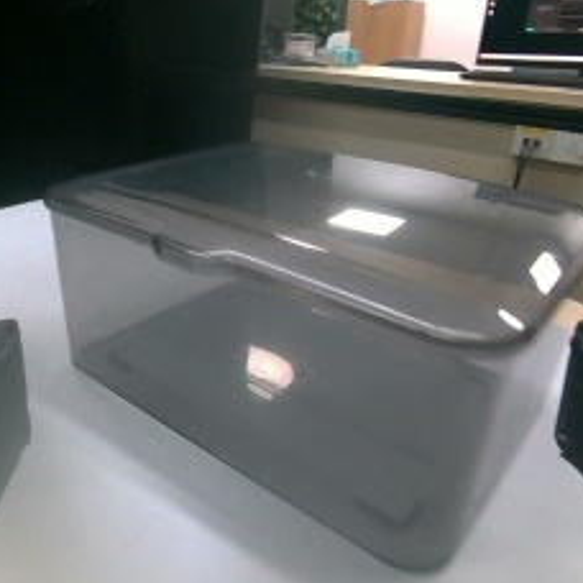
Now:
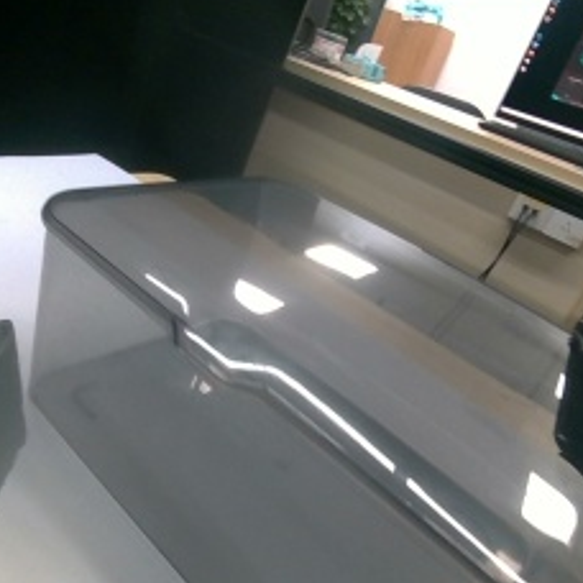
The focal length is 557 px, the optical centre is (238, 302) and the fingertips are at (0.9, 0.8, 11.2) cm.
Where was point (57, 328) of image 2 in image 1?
[85, 305]
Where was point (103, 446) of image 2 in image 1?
[142, 384]
